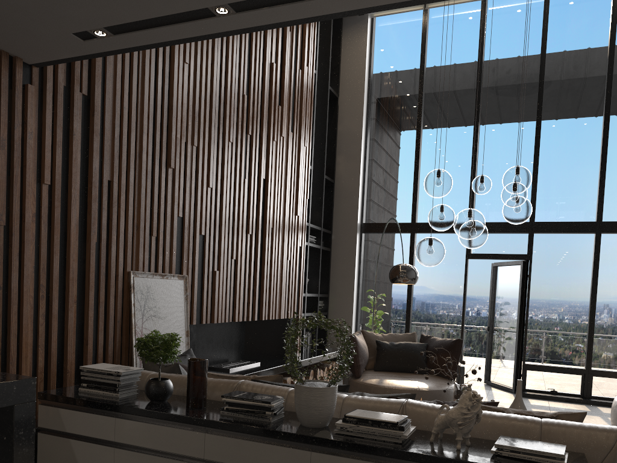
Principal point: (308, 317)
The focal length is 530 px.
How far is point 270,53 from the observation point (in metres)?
5.97

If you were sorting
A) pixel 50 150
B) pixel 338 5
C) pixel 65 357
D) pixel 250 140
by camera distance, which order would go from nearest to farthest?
pixel 338 5
pixel 50 150
pixel 65 357
pixel 250 140

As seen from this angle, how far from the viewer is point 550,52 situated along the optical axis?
24.7 feet

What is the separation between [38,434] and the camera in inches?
122

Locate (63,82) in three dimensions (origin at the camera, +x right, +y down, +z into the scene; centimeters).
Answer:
(-159, -152, 341)

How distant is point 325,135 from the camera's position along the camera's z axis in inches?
318

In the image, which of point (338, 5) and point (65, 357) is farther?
point (65, 357)

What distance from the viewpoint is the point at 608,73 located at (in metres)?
7.18

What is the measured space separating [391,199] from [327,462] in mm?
6717

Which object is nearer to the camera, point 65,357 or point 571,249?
point 65,357

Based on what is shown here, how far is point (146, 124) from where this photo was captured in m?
4.12

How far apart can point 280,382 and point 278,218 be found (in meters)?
3.44

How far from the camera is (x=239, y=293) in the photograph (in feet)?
18.5

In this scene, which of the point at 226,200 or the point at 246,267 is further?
the point at 246,267

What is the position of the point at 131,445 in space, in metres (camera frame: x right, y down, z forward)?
(-0.95, 0.69, 2.83)

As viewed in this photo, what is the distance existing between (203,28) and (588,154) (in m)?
6.56

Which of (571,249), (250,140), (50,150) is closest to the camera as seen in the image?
(50,150)

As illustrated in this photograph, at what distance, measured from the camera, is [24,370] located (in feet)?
10.7

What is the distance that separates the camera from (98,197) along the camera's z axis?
375 cm

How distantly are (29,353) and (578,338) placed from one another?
698 cm

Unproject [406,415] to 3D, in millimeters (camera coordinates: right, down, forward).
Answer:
(465, 466, 2505)

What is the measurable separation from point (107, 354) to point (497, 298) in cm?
640

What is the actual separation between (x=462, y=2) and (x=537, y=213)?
10.9ft
